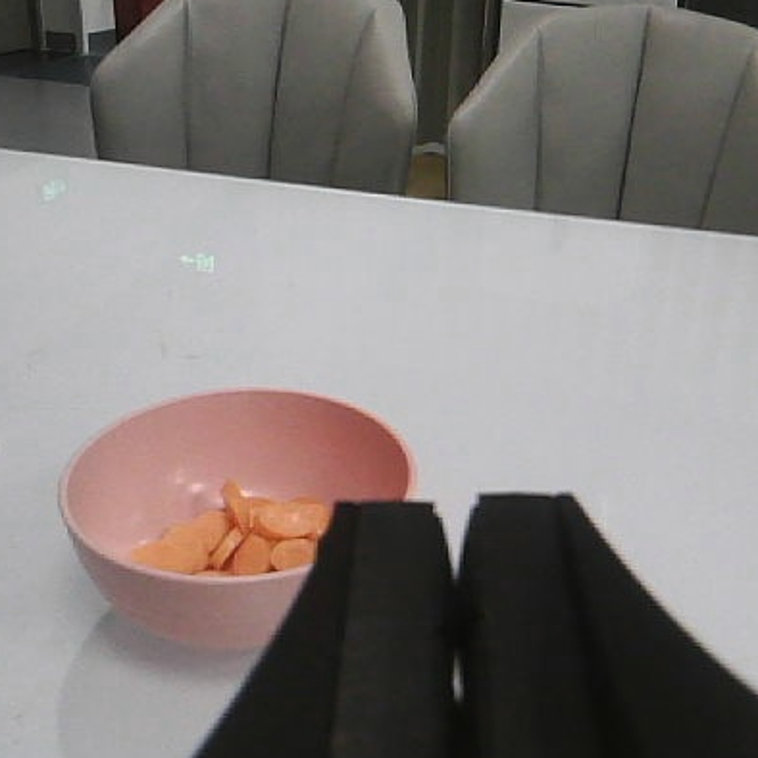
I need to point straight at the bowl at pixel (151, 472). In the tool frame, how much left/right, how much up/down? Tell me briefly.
The gripper should go 128 millimeters left and 141 millimeters down.
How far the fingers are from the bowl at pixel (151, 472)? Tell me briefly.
The bowl at pixel (151, 472) is 326 millimeters away.
